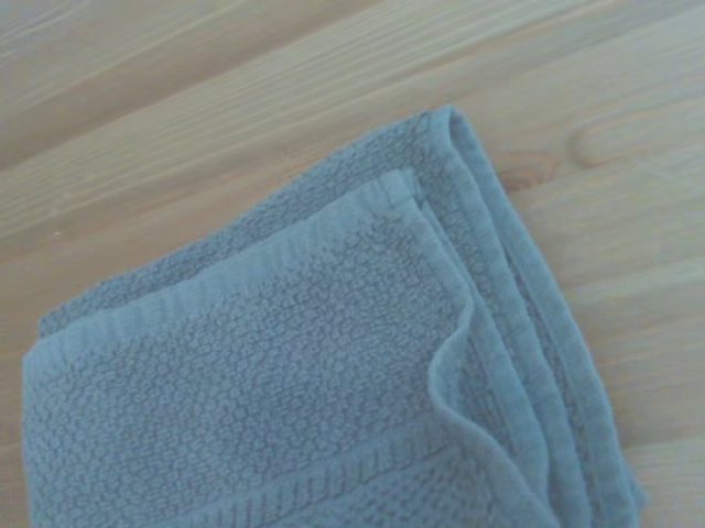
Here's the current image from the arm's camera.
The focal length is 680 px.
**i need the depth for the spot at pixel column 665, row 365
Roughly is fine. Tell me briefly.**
Maybe 8 in.

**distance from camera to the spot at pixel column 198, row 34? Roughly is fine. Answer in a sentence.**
The depth is 13 in.

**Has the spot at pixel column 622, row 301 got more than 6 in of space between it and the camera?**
Yes.

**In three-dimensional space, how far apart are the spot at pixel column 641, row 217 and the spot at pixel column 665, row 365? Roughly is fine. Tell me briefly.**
Approximately 2 in.

